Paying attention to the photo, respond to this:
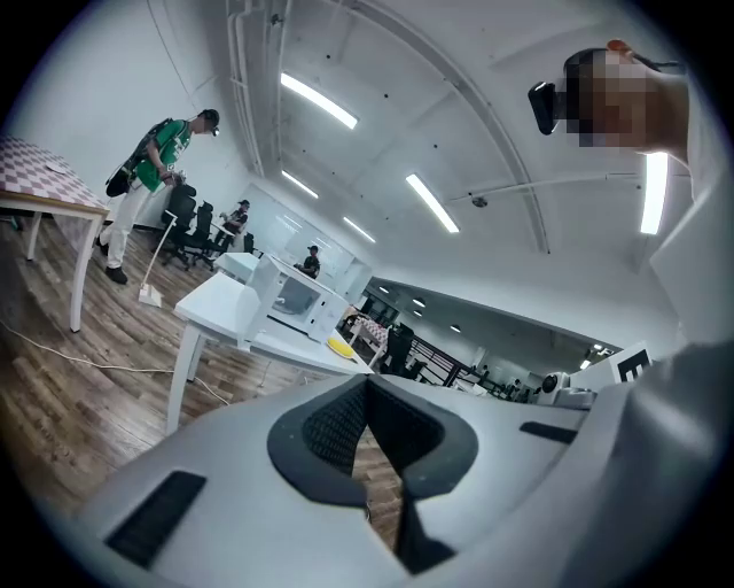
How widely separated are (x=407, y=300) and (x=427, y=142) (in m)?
4.783

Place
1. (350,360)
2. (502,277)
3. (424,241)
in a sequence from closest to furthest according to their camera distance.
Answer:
(350,360) → (502,277) → (424,241)

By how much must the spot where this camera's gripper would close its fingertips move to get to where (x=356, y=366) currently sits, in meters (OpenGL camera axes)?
(-0.056, -0.320, -0.706)

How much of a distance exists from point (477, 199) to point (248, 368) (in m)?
3.115

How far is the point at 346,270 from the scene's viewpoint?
19.602 ft

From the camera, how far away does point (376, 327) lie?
11.614 ft

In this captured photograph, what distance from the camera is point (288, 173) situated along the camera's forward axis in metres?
3.981

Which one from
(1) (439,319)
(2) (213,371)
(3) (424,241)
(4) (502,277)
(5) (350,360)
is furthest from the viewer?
(1) (439,319)

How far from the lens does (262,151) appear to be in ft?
11.436

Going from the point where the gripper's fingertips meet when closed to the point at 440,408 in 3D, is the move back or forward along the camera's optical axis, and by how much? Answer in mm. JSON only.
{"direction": "back", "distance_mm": 44}

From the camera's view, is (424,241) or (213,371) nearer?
(213,371)

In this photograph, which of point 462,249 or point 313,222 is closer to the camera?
point 462,249

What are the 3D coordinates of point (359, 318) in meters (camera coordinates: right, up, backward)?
(-0.141, -0.616, -3.871)

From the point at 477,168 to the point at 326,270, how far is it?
16.179 ft

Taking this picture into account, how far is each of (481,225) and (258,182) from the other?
629.8cm

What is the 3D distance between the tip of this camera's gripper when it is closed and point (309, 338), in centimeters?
78.5

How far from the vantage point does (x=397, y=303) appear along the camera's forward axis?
6221 millimetres

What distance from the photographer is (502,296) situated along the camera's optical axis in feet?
8.900

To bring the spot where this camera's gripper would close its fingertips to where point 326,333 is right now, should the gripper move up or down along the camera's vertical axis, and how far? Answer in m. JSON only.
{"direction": "down", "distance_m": 0.155}

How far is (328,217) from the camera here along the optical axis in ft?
18.057

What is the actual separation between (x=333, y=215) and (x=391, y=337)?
467.4 cm

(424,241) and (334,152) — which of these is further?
(424,241)

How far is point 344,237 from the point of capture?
18.832 ft

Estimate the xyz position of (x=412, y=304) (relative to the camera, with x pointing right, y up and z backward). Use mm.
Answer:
(1666, -485, -6085)

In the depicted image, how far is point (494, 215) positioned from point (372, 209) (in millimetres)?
3817

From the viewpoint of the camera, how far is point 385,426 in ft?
0.277

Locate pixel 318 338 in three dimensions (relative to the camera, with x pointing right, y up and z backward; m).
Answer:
(-0.232, -0.229, -0.816)
